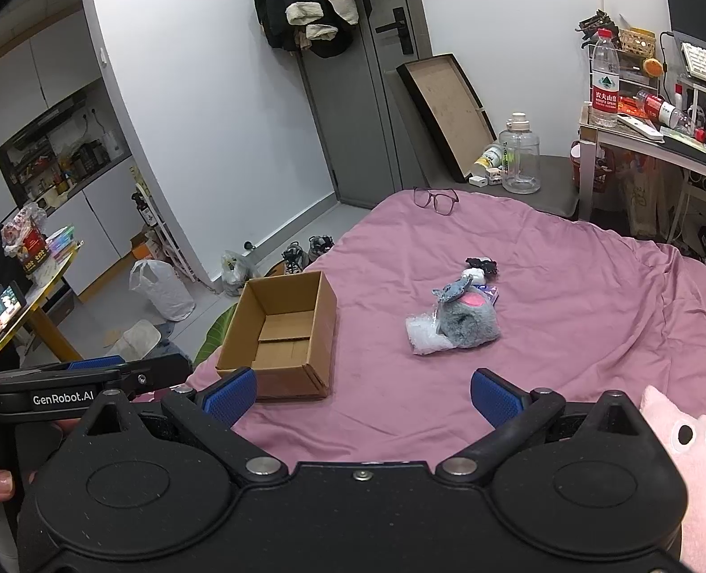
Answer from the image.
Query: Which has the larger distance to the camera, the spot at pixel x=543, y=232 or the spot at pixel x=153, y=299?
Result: the spot at pixel x=153, y=299
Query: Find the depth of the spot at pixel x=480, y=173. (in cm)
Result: roughly 93.6 cm
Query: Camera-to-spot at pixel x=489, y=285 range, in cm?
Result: roughly 56.8 cm
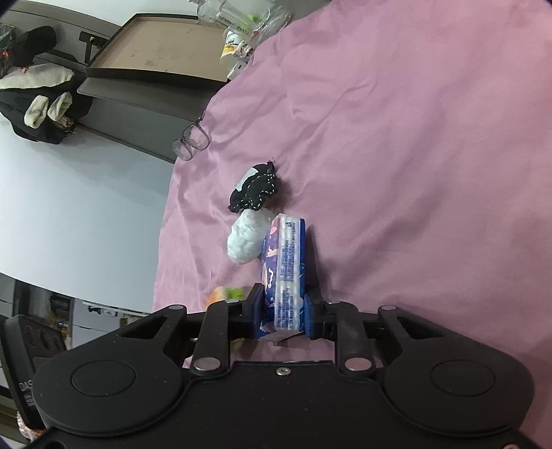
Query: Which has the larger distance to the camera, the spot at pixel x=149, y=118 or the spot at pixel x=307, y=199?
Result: the spot at pixel x=149, y=118
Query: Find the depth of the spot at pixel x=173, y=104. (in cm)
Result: roughly 54.7 cm
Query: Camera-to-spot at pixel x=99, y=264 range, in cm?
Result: roughly 107.5 cm
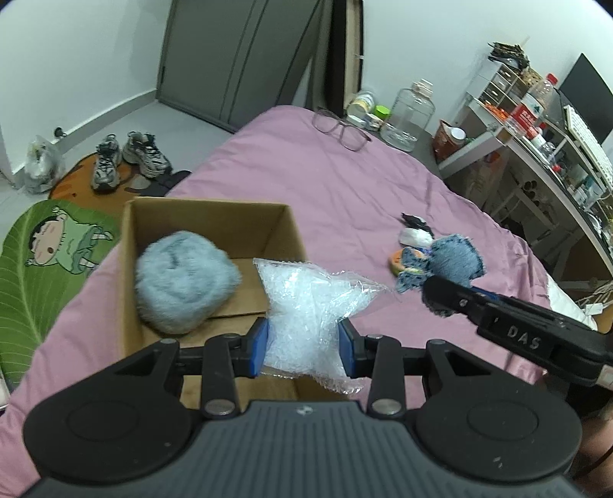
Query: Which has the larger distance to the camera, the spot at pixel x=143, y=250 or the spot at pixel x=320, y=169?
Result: the spot at pixel x=320, y=169
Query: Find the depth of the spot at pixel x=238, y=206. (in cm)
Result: roughly 25.3 cm
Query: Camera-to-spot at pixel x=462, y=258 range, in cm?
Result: roughly 18.5 cm
